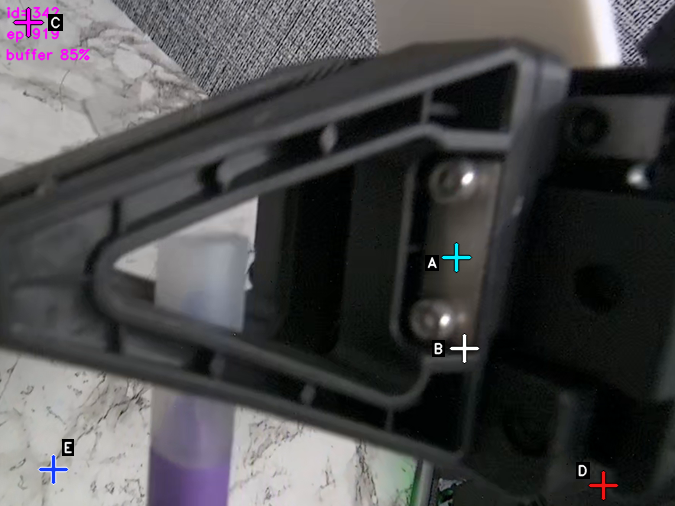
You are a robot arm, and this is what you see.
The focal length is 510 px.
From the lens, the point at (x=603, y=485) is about 3.8 in away.
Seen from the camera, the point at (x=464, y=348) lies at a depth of 3.4 in.
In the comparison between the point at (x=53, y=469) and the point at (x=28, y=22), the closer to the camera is the point at (x=53, y=469).
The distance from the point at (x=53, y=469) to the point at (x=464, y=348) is 9.1 in.
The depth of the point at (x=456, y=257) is 3.4 in.
